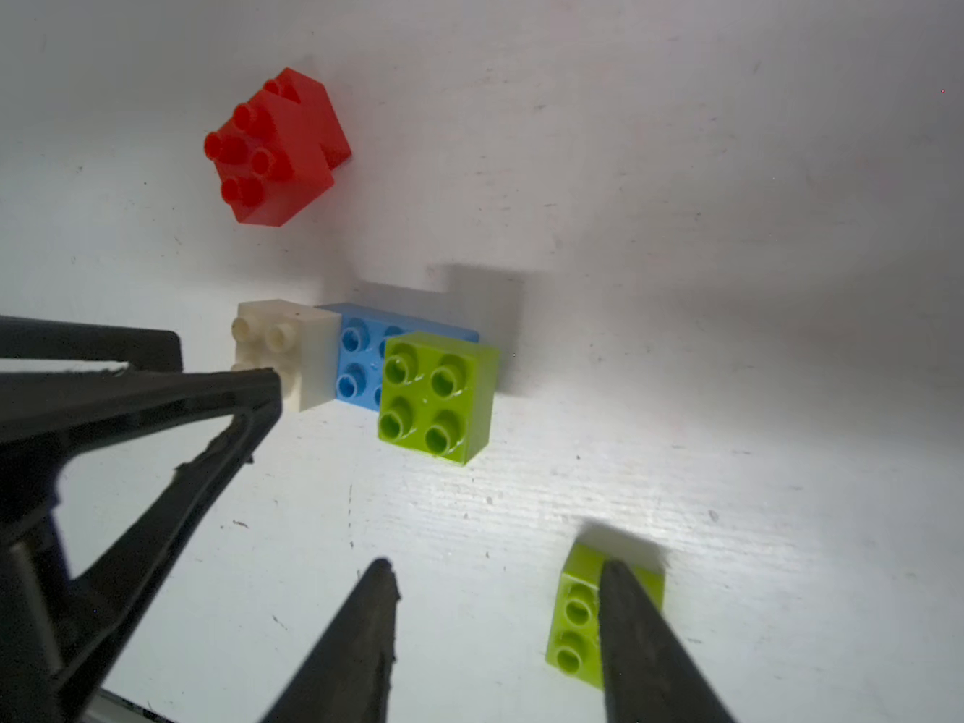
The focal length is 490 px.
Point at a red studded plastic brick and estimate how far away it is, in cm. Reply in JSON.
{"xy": [276, 140], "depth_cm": 16.2}
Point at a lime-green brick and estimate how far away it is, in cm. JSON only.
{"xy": [440, 372], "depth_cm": 14.5}
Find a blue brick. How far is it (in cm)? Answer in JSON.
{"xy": [367, 323], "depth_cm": 17.3}
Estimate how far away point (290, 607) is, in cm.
22.8
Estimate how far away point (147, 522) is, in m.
0.126
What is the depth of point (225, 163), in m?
0.168
